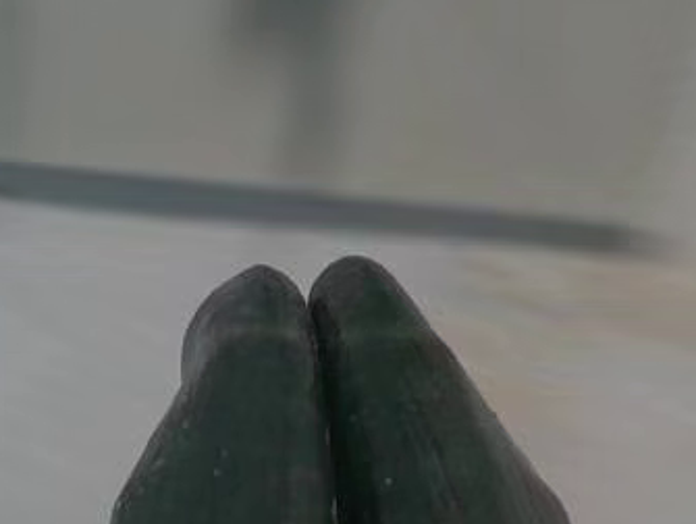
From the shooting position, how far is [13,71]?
6.90 inches

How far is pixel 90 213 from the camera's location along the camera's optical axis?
0.192m

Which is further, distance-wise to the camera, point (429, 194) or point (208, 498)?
point (429, 194)

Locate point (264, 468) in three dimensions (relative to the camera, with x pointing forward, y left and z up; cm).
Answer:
(6.2, 0.6, -1.5)

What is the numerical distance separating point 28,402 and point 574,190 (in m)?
0.150

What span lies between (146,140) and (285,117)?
3.2 centimetres

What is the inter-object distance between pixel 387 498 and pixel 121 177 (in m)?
0.140

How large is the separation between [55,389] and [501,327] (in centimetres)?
11.7

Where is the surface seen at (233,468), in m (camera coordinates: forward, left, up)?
(0.062, 0.009, -0.015)

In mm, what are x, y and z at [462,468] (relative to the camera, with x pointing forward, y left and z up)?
(65, -8, -16)

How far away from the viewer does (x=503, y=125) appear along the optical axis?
0.174m

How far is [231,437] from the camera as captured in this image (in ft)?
0.211

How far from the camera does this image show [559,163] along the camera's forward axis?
177mm

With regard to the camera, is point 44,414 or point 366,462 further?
point 44,414

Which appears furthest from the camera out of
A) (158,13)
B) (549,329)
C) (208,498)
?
(549,329)

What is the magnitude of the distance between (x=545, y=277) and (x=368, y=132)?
0.051 metres

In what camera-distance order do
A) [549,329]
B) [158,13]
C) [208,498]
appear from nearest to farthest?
[208,498]
[158,13]
[549,329]

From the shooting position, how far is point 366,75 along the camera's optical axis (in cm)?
17.1

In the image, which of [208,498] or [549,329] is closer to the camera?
[208,498]

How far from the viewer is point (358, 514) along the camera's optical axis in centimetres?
6.4

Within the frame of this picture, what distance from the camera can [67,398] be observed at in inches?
8.65

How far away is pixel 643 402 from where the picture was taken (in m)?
0.205

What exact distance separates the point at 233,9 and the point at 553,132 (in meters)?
0.068
